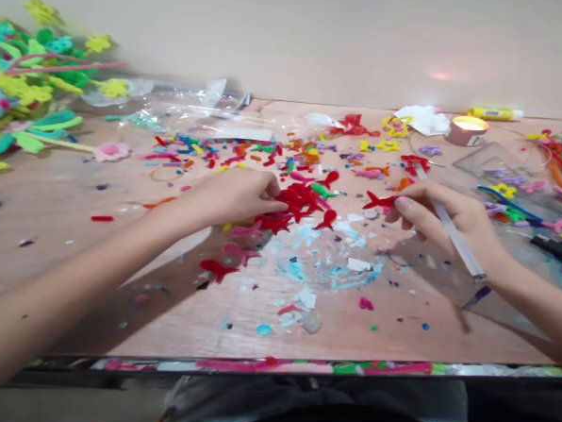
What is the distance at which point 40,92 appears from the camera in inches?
19.09

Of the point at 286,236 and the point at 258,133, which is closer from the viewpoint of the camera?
the point at 286,236

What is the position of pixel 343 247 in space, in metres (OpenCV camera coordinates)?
(0.069, 0.052, 0.328)

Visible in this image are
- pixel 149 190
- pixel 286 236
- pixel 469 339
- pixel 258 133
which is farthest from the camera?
pixel 258 133

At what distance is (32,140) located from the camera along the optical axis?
0.483 m

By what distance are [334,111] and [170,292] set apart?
507mm

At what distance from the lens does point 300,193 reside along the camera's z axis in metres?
0.382

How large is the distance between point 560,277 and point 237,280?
333 mm

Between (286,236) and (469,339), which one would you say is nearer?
(469,339)

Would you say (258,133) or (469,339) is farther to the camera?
(258,133)

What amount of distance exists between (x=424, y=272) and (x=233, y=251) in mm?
198

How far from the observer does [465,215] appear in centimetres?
21.1

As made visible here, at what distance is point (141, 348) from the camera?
280 mm

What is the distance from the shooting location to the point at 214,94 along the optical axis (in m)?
0.552

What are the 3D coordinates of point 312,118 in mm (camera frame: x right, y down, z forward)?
(51, -198, 472)

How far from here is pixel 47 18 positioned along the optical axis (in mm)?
526

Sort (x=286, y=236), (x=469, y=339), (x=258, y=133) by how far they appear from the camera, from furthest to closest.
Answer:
1. (x=258, y=133)
2. (x=286, y=236)
3. (x=469, y=339)

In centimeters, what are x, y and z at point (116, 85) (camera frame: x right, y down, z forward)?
(-27.2, -28.6, 56.1)

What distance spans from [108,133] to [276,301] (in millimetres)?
446

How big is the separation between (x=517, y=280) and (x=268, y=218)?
0.806 feet

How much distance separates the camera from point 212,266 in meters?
0.322

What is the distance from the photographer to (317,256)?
0.322m

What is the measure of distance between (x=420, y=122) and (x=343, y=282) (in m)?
0.412
